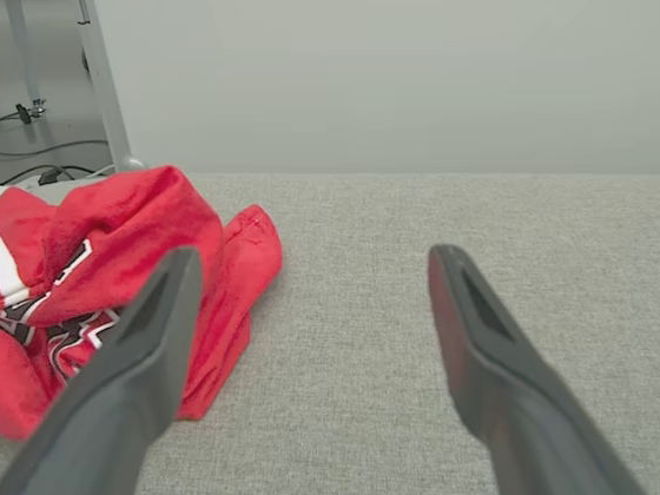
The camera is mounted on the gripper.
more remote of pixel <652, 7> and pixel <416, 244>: Pixel <652, 7>.
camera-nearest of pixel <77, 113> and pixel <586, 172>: Pixel <586, 172>.
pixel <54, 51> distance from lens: 195.0 cm.
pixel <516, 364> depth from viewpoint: 7.9 cm.
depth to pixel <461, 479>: 24.3 cm.
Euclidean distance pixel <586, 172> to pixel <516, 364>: 67.0 cm.
